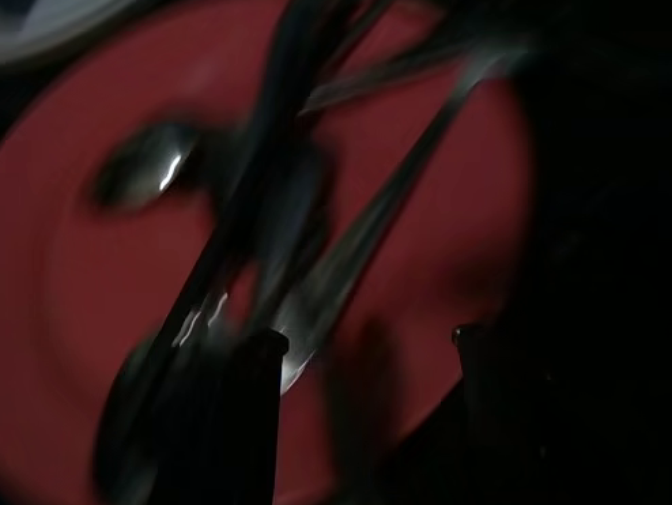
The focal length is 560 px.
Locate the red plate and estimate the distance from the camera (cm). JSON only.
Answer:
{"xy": [163, 260], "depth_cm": 20.8}

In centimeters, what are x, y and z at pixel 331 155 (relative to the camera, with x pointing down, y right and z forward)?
(-3.5, -0.2, 20.4)

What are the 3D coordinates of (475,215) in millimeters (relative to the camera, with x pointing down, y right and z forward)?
(-11, 43, 174)

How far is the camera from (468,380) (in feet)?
0.320

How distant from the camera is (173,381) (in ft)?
0.508

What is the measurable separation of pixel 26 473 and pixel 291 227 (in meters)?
0.116

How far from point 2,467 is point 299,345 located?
0.109 m

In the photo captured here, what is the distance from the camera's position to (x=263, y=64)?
0.758 feet

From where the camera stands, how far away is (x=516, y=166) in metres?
0.175

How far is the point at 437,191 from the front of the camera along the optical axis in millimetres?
184

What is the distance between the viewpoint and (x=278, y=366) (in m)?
0.100

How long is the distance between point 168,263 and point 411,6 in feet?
0.459

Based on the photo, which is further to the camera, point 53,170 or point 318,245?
point 53,170

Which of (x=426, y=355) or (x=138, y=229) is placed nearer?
(x=426, y=355)

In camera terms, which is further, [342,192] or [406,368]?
[342,192]

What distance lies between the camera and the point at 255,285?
0.163 meters

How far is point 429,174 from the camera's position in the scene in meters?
0.188

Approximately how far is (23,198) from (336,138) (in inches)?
5.42
